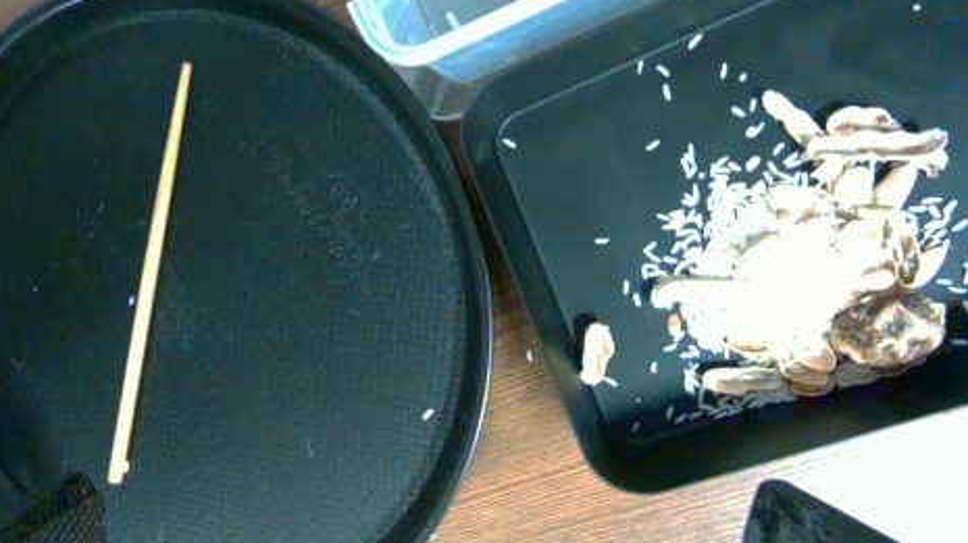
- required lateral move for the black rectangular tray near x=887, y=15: Right
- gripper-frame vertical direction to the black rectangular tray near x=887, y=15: Up
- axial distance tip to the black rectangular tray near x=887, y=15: 23.0 centimetres
